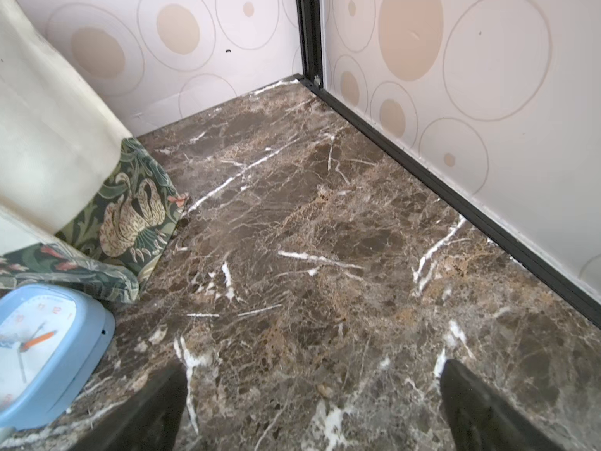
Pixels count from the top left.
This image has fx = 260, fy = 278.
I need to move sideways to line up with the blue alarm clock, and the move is 215 mm left.
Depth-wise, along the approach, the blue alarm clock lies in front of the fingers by 65 mm.
